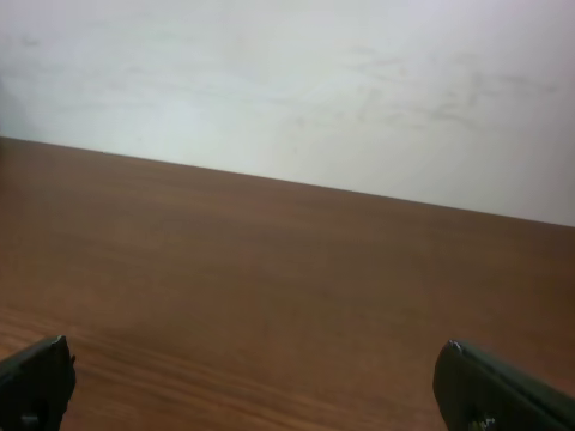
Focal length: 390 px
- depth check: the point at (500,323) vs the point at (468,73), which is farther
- the point at (468,73)
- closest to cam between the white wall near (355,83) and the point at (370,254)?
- the point at (370,254)
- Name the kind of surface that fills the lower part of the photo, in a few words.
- Brown wood-like surface
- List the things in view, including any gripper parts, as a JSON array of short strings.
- ["white wall", "brown surface", "left gripper finger", "right gripper finger"]
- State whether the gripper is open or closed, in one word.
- Open
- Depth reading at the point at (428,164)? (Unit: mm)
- about 596mm
